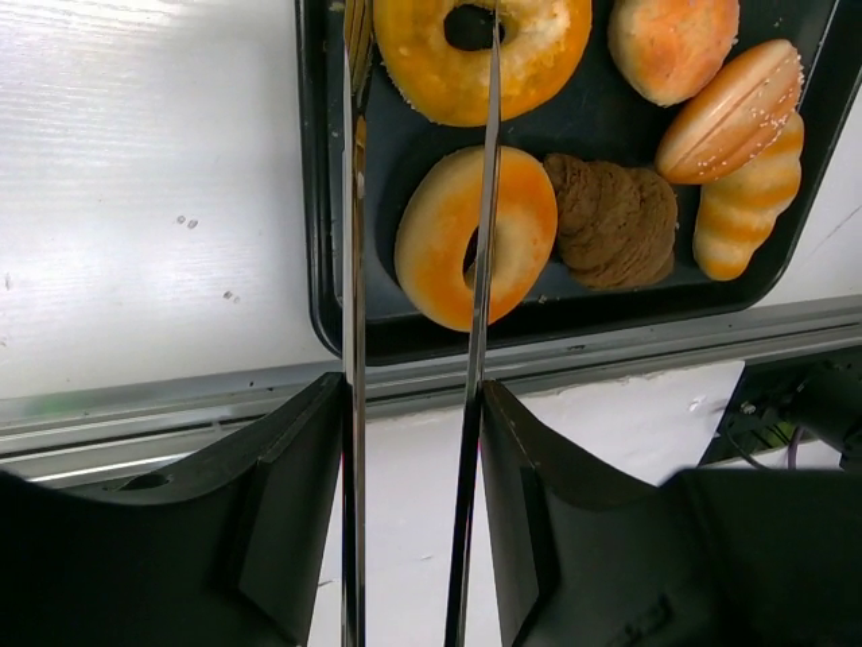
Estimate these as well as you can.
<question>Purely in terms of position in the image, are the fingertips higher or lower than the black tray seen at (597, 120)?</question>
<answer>lower</answer>
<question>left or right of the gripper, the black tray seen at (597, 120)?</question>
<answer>right</answer>
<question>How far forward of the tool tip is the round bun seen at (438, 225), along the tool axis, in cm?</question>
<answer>11.4</answer>
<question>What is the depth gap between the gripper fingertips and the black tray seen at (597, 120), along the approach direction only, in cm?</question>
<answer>19.1</answer>
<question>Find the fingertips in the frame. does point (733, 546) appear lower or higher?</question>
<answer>lower</answer>
